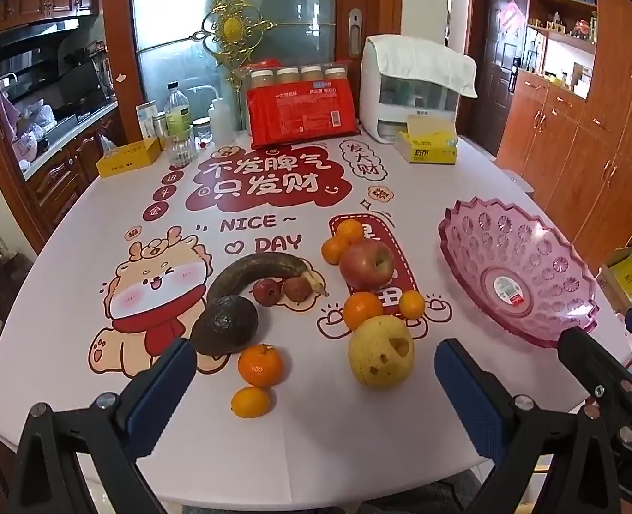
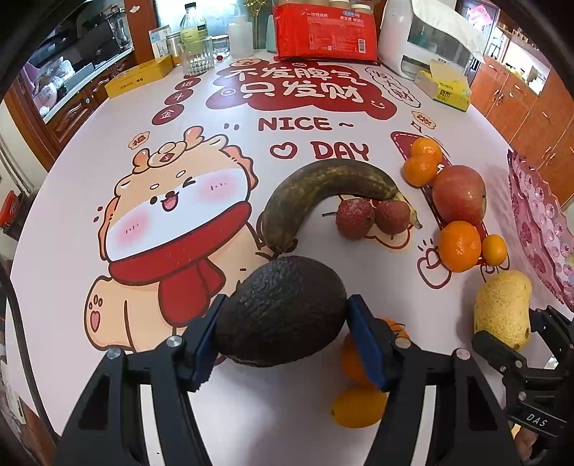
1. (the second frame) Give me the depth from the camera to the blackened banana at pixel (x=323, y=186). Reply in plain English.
From the look of it, the blackened banana at pixel (x=323, y=186) is 6.7 inches from the camera.
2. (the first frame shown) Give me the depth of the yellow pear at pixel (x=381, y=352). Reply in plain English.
The depth of the yellow pear at pixel (x=381, y=352) is 9.3 inches.
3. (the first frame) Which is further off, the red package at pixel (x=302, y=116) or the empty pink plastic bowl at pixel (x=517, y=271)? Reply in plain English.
Ranking the red package at pixel (x=302, y=116) and the empty pink plastic bowl at pixel (x=517, y=271) by depth, the farther comes out as the red package.
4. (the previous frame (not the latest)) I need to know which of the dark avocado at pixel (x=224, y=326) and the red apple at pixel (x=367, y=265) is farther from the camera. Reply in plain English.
Comparing how far the dark avocado at pixel (x=224, y=326) and the red apple at pixel (x=367, y=265) are from the camera, the farther is the red apple.
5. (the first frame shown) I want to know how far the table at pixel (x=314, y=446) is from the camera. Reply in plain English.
The distance between the lens and the table at pixel (x=314, y=446) is 8.8 inches.
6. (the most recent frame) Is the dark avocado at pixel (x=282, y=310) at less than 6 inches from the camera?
yes
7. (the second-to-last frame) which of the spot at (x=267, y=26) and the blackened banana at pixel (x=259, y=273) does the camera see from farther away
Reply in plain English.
For the spot at (x=267, y=26) versus the blackened banana at pixel (x=259, y=273), the deeper object is the spot at (x=267, y=26).
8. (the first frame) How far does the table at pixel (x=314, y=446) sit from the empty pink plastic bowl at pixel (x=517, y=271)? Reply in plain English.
Going straight from the empty pink plastic bowl at pixel (x=517, y=271) to the table at pixel (x=314, y=446) covers 15.5 inches.
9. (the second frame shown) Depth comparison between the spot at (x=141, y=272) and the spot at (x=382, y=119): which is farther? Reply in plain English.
Between the spot at (x=141, y=272) and the spot at (x=382, y=119), the more distant from the lens is the spot at (x=382, y=119).
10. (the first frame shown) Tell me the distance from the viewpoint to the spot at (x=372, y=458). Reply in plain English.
The spot at (x=372, y=458) has a depth from the camera of 8.4 inches.
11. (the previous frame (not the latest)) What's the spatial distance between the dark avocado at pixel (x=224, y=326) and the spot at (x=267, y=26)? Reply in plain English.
Going straight from the dark avocado at pixel (x=224, y=326) to the spot at (x=267, y=26) covers 31.3 inches.
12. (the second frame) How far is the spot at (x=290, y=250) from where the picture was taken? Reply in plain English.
The image puts the spot at (x=290, y=250) at a depth of 6.7 inches.
